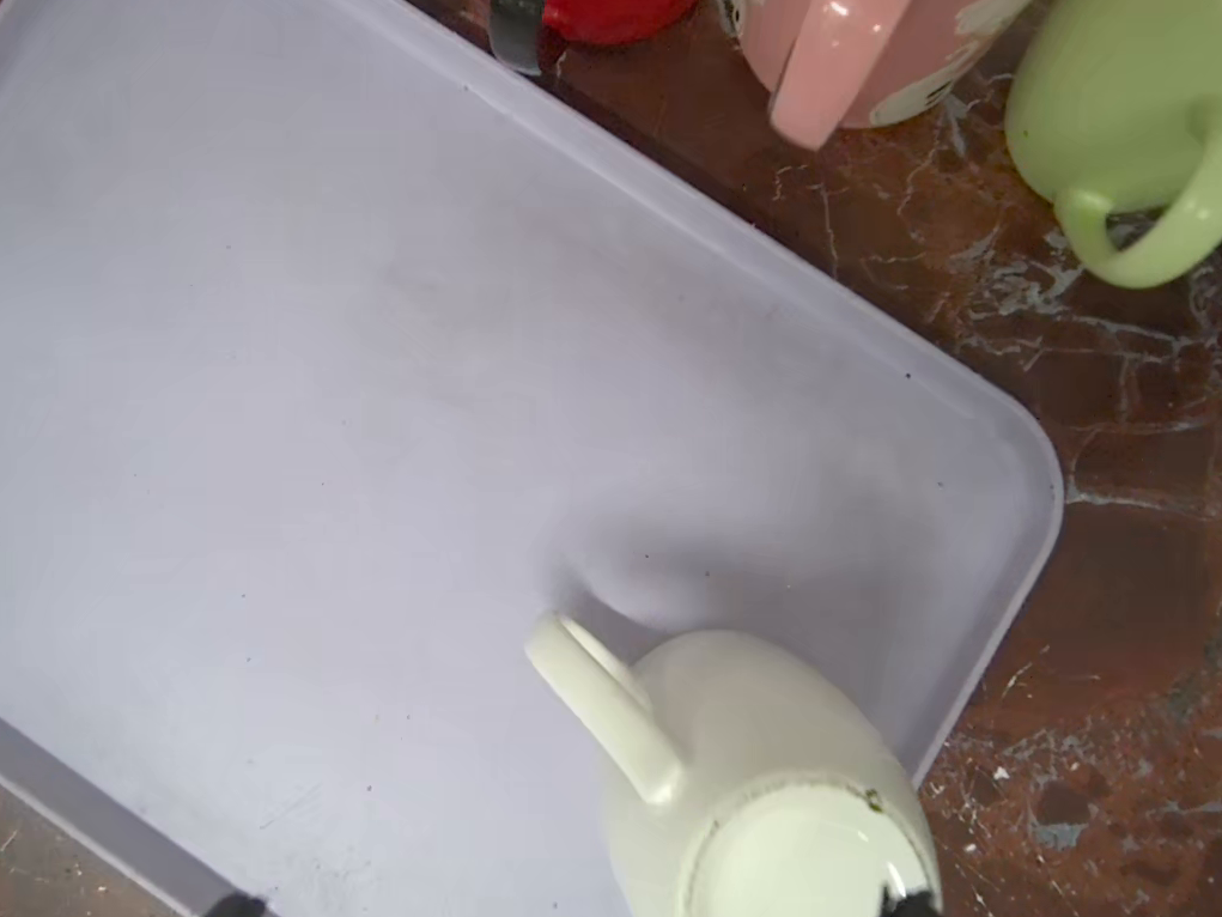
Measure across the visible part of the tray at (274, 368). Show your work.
Real size ≈ 27.1 cm
Edge pixels: (152, 890), (633, 152)
Apparent size = √((633 − 152)² + (890 − 152)²) = 881 px
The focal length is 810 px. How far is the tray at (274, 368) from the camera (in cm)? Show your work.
Distance from the camera = focal length × real size ÷ apparent size = 810 × 27.1 ÷ 881 = 24.9 cm
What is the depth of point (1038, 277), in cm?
27.5
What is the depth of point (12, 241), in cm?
27.8
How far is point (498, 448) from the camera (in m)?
0.27
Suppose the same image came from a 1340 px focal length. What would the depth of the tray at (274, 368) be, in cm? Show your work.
Distance from the camera = focal length × real size ÷ apparent size = 1340 × 27.1 ÷ 881 = 41.2 cm
